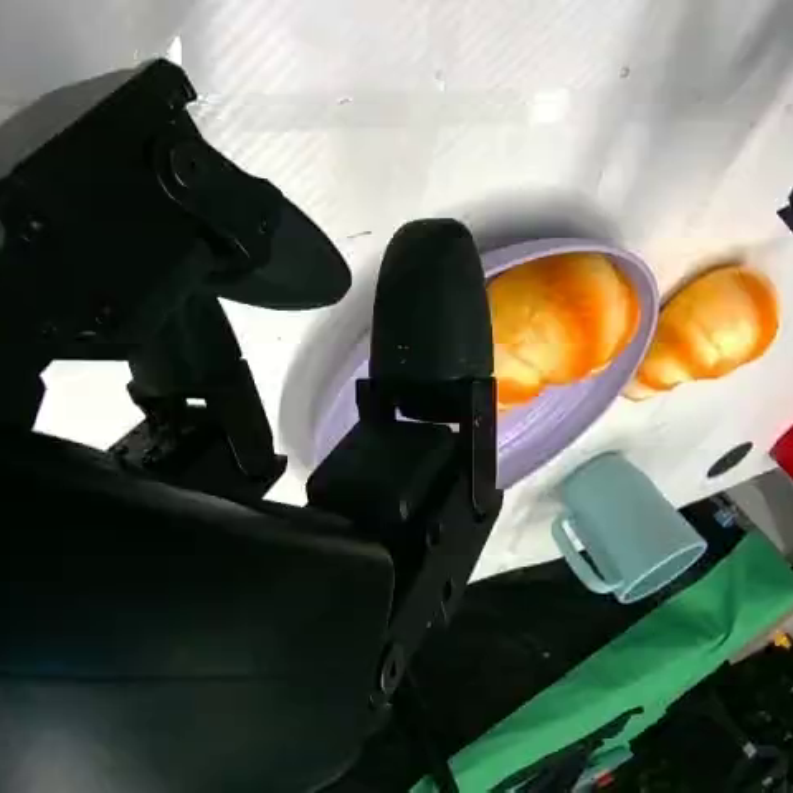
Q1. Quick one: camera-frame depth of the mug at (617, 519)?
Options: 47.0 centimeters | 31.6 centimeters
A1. 47.0 centimeters

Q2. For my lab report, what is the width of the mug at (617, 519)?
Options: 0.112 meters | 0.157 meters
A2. 0.112 meters

